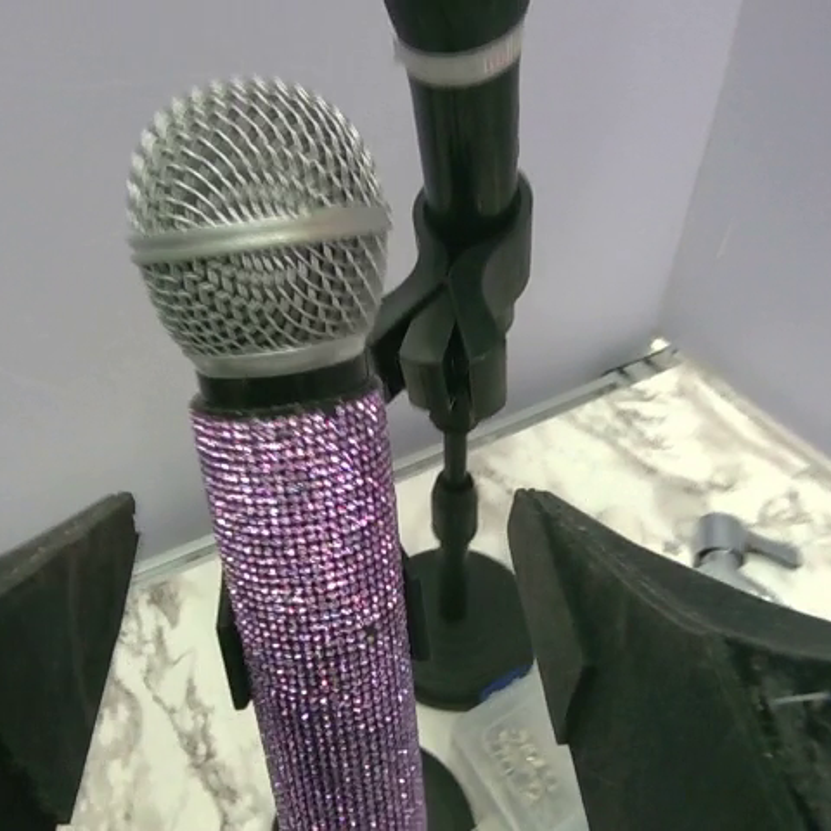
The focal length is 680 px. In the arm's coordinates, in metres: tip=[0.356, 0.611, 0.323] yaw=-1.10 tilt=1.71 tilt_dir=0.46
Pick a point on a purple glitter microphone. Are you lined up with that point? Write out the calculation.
Purple glitter microphone: at (258, 212)
Going straight down, the gripper lands at: (331, 509)
Offset right in the picture: about -0.007 m
Offset up in the picture: about 0.011 m
Picture right, in the arm's axes = (cos(yaw), sin(yaw)) = (cos(-1.10), sin(-1.10)) = (0.454, -0.891)
Picture up, in the arm's axes = (-sin(yaw), cos(yaw)) = (0.891, 0.454)
Move = offset right * picture right + offset up * picture up = -0.007 * (0.454, -0.891) + 0.011 * (0.891, 0.454) = (0.007, 0.011) m
New position = tip + move = (0.356, 0.611) + (0.007, 0.011) = (0.363, 0.622) m
Length of the move = sqrt(0.007^2 + 0.011^2) = 0.013 m
Lined up (within 0.02 m)? 0.013 < 0.02, so yes
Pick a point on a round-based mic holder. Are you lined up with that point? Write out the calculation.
Round-based mic holder: at (440, 336)
Going straight down, the gripper lands at: (331, 509)
Offset right in the picture: about 0.032 m
Offset up in the picture: about 0.092 m
Picture right, in the arm's axes = (cos(yaw), sin(yaw)) = (cos(-1.10), sin(-1.10)) = (0.454, -0.891)
Picture up, in the arm's axes = (-sin(yaw), cos(yaw)) = (0.891, 0.454)
Move = offset right * picture right + offset up * picture up = 0.032 * (0.454, -0.891) + 0.092 * (0.891, 0.454) = (0.097, 0.013) m
New position = tip + move = (0.356, 0.611) + (0.097, 0.013) = (0.453, 0.624) m
Length of the move = sqrt(0.097^2 + 0.013^2) = 0.098 m
Lined up (within 0.02 m)? 0.098 >= 0.02, so no
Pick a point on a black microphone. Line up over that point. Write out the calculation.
Black microphone: at (459, 47)
Going straight down, the gripper lands at: (331, 509)
Offset right in the picture: about 0.038 m
Offset up in the picture: about 0.108 m
Picture right, in the arm's axes = (cos(yaw), sin(yaw)) = (cos(-1.10), sin(-1.10)) = (0.454, -0.891)
Picture up, in the arm's axes = (-sin(yaw), cos(yaw)) = (0.891, 0.454)
Move = offset right * picture right + offset up * picture up = 0.038 * (0.454, -0.891) + 0.108 * (0.891, 0.454) = (0.113, 0.015) m
New position = tip + move = (0.356, 0.611) + (0.113, 0.015) = (0.469, 0.626) m
Length of the move = sqrt(0.113^2 + 0.015^2) = 0.114 m
Lined up to begin with (within 0.02 m)? 0.114 >= 0.02, so no
